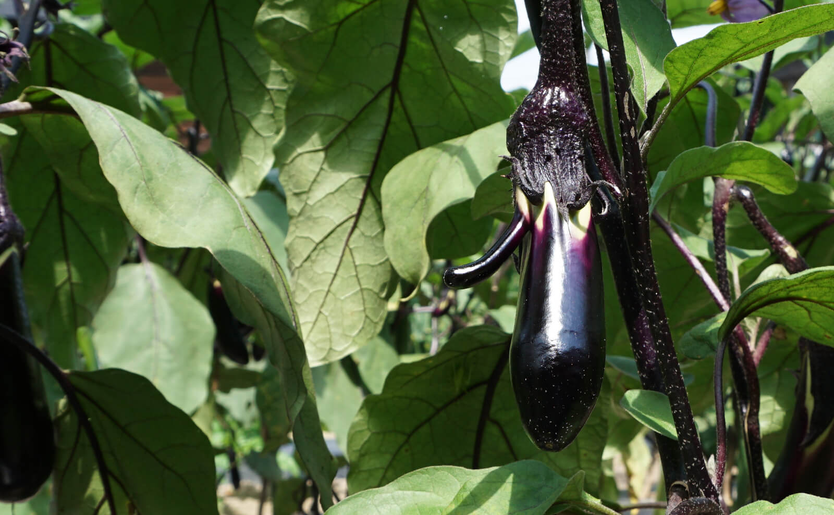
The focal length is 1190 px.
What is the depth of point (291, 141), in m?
0.79
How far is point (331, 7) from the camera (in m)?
0.75
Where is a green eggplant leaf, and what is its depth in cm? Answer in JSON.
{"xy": [455, 418], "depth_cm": 77.9}
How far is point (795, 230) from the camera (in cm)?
89.8
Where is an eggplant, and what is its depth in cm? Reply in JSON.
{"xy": [560, 325], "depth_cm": 49.7}
